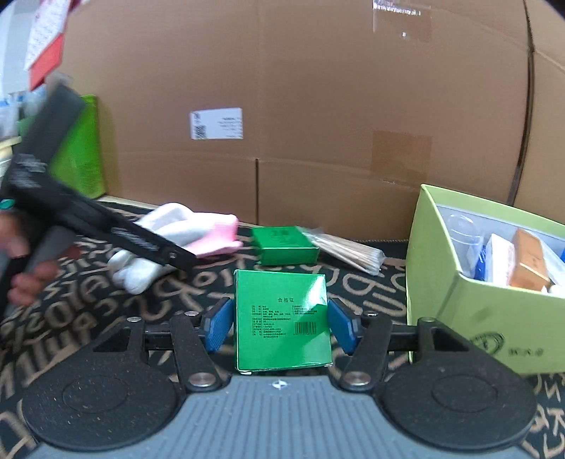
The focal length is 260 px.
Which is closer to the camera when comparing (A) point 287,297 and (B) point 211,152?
(A) point 287,297

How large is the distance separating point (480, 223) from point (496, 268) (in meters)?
0.085

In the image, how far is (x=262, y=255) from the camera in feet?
0.850

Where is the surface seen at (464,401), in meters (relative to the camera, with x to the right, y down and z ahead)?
(0.041, 0.036, 0.039)

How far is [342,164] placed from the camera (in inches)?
11.36

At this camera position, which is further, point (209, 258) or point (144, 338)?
point (209, 258)

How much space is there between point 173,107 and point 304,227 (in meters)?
0.253

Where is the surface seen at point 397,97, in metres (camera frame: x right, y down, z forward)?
(0.127, -0.153, 0.233)

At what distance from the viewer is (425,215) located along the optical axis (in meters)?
0.211

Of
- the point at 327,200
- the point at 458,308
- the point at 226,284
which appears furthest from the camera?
the point at 327,200

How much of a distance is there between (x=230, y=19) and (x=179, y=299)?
32.8 cm

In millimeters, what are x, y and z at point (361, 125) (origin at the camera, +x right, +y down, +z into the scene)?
(91, -126, 261)

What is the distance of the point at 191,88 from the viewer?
29.7cm

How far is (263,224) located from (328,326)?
24.5 cm

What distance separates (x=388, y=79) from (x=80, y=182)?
0.515 m

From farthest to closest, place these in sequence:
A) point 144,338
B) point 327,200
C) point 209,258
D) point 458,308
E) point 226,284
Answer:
point 327,200 > point 209,258 > point 226,284 > point 458,308 > point 144,338

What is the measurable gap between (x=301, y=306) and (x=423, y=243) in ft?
0.461

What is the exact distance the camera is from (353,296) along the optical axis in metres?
0.229

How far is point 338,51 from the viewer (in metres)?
0.228

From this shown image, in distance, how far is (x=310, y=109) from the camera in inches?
10.63

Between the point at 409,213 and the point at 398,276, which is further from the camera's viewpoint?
the point at 409,213

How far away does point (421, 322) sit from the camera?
83 mm

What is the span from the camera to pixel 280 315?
0.123 metres
